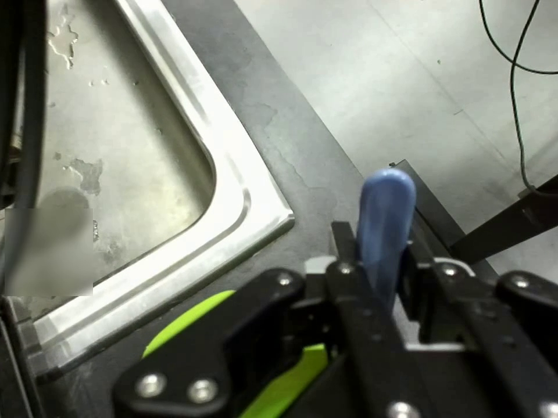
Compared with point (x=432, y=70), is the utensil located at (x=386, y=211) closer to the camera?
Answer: yes
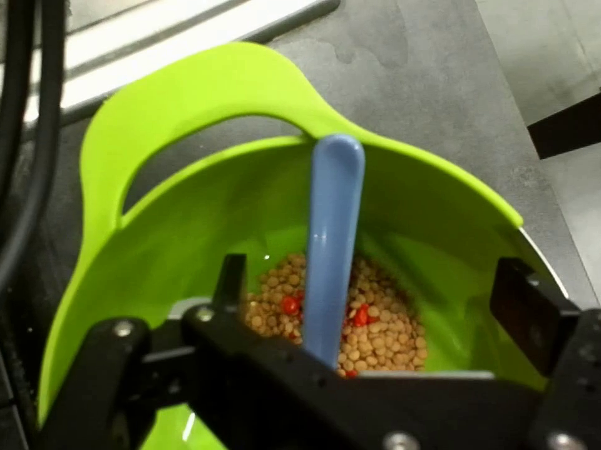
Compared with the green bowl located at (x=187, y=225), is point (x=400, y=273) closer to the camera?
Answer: no
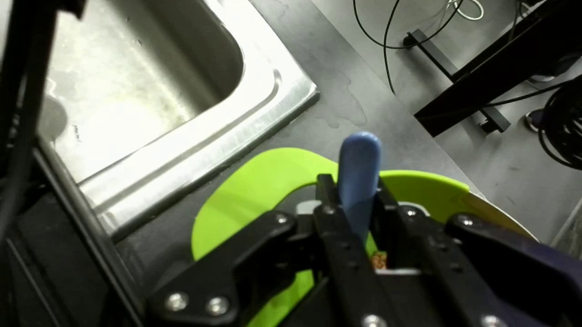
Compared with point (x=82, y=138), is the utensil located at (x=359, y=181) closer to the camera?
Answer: yes
